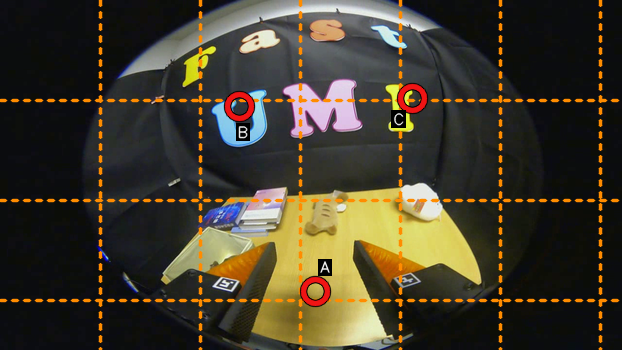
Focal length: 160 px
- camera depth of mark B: 67.7 cm
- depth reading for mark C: 62.2 cm
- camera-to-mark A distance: 33.3 cm
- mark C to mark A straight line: 103.4 cm
